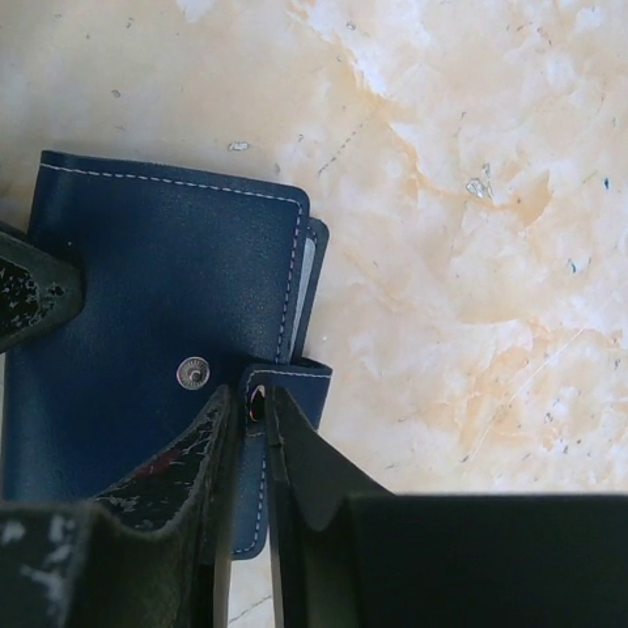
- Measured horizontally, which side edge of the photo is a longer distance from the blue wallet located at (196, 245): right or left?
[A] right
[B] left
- A
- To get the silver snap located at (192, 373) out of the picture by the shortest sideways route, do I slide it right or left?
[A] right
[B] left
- B
